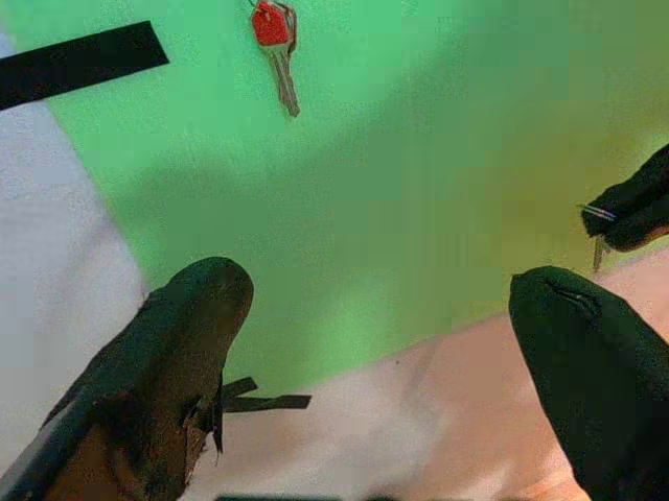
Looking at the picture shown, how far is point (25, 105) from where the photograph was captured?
0.180m

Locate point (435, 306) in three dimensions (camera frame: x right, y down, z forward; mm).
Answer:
(80, 46, 350)

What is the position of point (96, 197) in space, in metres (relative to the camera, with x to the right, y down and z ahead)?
(-0.121, -0.026, 0.212)

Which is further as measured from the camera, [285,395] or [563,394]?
[285,395]

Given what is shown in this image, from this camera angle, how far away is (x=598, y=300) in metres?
0.075

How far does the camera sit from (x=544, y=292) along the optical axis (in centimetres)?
8.6

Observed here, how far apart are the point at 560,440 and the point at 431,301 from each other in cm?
26.8

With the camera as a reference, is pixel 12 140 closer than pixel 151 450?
No

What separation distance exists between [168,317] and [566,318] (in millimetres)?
70

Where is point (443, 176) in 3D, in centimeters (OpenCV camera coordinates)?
(6.8, -4.7, 27.6)

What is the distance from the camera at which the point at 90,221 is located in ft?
0.713

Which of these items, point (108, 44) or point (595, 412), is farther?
point (108, 44)

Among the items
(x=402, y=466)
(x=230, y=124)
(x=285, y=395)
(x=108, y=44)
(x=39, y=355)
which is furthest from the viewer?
(x=402, y=466)

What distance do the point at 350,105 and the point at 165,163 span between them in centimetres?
10.0

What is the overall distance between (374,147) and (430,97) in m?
0.041

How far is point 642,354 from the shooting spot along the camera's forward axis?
6.2 centimetres

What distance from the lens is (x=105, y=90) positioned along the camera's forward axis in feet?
0.612

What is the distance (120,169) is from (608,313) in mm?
210

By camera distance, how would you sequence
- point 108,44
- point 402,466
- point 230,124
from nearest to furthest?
point 108,44
point 230,124
point 402,466

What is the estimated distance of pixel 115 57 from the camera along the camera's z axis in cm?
18.1

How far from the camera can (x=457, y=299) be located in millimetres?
354

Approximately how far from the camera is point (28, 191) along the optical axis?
200 mm

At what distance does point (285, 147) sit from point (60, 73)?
104mm
